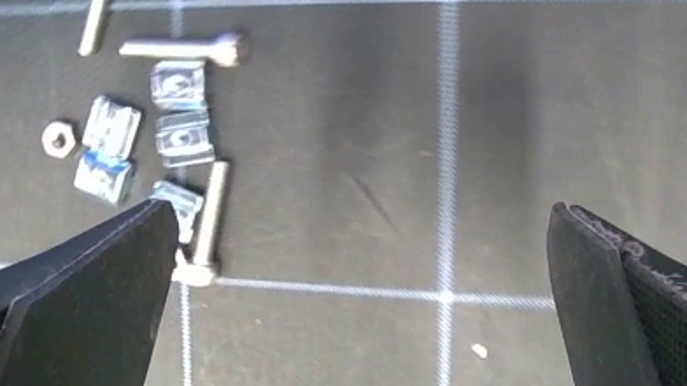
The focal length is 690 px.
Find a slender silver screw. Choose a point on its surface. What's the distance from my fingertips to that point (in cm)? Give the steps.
Where the fingertips would meet: at (357, 222), depth ≈ 14.9 cm
Slender silver screw: at (198, 272), depth ≈ 26.9 cm
Forward = object depth - fingertip depth = 26.9 - 14.9 = 12.0 cm
Right of the fingertips ≈ -6.5 cm
Down from the fingertips ≈ 3.4 cm
Straight-line distance = √(forward² + right² + down²) = √(12.0² + (-6.5)² + 3.4²) = 14.1 cm
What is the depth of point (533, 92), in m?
0.239
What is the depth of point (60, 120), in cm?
27.9
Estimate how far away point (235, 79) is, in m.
0.261
